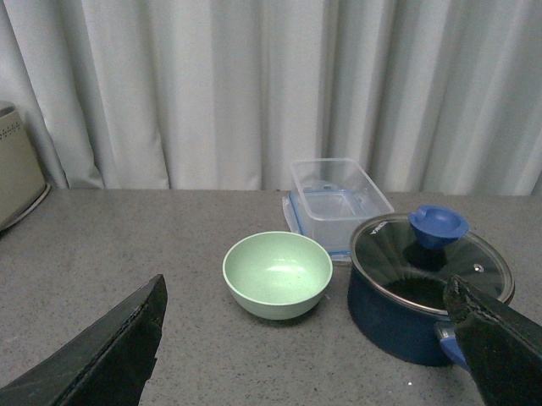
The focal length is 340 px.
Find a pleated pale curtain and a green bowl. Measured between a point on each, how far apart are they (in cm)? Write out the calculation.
Pleated pale curtain: pixel (212, 84), depth ≈ 59.4 cm
Green bowl: pixel (276, 274), depth ≈ 47.1 cm
Offset across the image ≈ 33.1 cm
Depth offset = 59.4 - 47.1 = 12.3 cm
Distance = √(offset across the image² + depth offset²) = √(33.1² + 12.3²) = 35.3 cm
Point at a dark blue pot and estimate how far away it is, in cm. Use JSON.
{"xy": [399, 318], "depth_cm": 33.9}
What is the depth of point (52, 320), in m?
0.415
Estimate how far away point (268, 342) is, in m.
0.389
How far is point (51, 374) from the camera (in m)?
0.064
